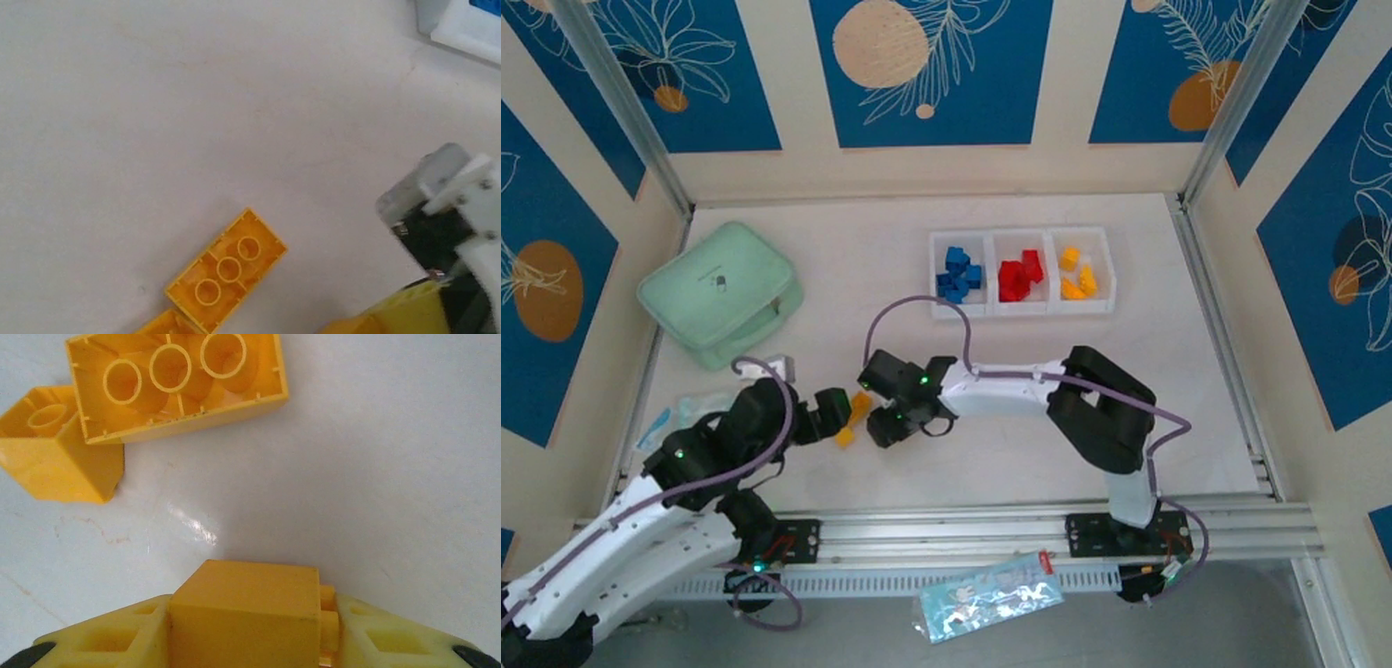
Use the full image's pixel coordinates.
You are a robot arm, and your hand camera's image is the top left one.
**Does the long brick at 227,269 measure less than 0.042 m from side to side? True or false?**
true

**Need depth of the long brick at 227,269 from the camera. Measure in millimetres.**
approx. 239 mm

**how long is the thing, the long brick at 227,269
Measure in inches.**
approx. 2.5 in

